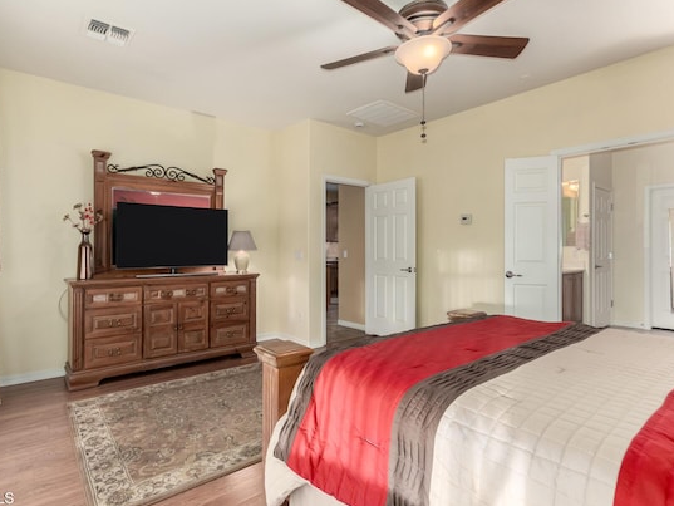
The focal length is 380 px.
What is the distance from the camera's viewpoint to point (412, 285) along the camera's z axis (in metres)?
4.65

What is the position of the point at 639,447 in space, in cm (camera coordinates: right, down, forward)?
(67, 43, 86)

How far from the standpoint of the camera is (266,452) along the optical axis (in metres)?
1.53

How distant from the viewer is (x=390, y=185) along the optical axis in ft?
16.0

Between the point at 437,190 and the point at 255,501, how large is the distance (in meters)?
3.75

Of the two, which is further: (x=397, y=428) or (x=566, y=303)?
(x=566, y=303)

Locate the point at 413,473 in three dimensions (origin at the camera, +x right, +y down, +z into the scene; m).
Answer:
(0.22, 0.63, 1.09)

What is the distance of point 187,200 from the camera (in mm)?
4174

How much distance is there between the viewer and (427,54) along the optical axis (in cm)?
203

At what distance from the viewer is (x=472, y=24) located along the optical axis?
264 centimetres

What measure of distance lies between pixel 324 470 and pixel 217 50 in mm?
2979

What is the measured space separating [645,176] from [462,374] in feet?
19.5

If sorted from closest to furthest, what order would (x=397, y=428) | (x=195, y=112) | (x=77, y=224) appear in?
(x=397, y=428) < (x=77, y=224) < (x=195, y=112)

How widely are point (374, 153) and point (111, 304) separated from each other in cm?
368

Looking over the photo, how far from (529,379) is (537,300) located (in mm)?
2758

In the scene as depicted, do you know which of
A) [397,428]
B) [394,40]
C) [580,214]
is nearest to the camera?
[397,428]

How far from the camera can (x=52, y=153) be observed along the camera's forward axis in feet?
11.3

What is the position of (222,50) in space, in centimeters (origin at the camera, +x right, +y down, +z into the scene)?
(-89, -158, 294)

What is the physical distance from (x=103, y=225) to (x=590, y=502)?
4.05 metres

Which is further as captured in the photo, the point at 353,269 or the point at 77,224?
the point at 353,269

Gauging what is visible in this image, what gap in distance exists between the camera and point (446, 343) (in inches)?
69.5

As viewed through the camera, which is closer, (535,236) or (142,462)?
(142,462)

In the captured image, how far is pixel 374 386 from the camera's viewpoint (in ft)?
4.18
